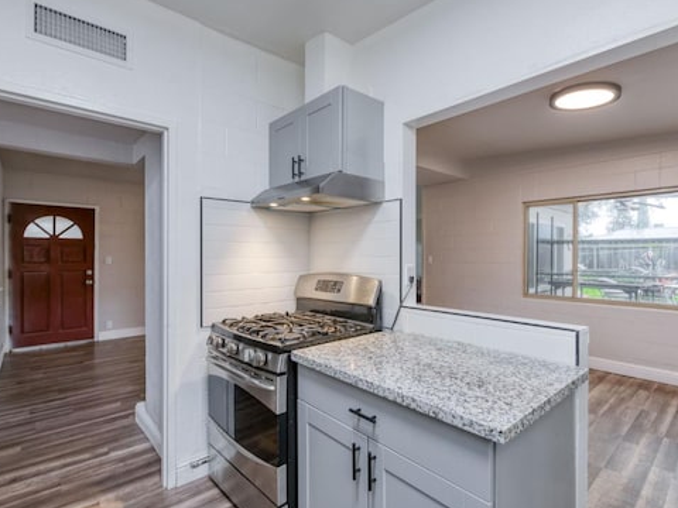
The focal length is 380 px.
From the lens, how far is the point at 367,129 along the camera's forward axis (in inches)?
90.1

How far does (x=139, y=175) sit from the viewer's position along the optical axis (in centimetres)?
553

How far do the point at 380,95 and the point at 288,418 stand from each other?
6.41 feet

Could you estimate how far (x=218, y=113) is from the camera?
2.51 metres

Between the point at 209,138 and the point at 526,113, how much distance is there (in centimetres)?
272

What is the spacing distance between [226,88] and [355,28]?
913 mm

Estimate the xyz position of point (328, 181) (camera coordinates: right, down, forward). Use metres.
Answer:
(-0.05, -0.39, 2.06)

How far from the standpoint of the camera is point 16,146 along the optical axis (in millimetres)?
2920

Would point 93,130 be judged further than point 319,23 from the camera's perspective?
Yes

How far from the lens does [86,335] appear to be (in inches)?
237

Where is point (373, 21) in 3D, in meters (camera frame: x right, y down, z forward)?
(0.22, -1.43, 2.34)

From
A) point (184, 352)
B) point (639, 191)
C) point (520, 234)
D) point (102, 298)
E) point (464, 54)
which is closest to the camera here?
point (464, 54)

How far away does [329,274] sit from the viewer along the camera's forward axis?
263 centimetres

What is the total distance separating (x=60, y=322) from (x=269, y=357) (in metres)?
5.50

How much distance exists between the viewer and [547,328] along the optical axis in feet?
5.11

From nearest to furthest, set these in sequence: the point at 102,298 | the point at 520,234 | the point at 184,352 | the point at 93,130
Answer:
the point at 184,352, the point at 93,130, the point at 520,234, the point at 102,298

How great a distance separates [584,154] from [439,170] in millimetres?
1660

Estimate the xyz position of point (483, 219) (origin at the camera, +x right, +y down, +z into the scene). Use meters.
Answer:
(2.03, -0.48, 5.17)

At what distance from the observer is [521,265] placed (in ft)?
15.6

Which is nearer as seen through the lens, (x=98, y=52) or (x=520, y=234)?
(x=98, y=52)

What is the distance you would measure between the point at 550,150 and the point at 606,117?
3.67 ft

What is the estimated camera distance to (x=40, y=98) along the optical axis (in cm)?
195

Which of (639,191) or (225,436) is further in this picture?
(639,191)
